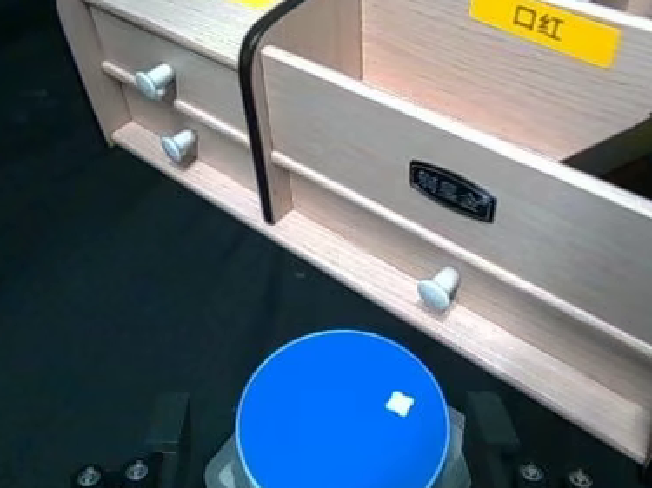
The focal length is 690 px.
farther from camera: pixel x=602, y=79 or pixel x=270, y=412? Pixel x=602, y=79.
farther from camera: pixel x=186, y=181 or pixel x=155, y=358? Pixel x=186, y=181.
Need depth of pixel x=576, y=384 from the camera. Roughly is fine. ~0.23 m.
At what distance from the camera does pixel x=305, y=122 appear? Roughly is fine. ~0.23 m.
